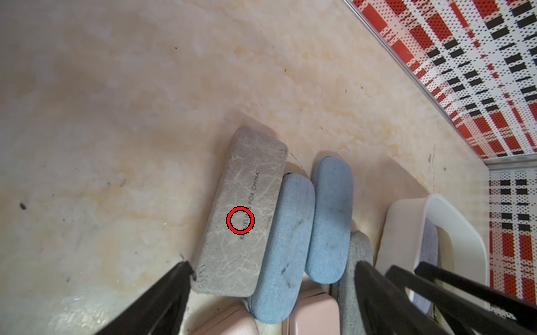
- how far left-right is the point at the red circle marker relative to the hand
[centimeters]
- Left 2.9 cm.
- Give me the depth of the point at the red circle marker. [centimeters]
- Approx. 18.9 cm.
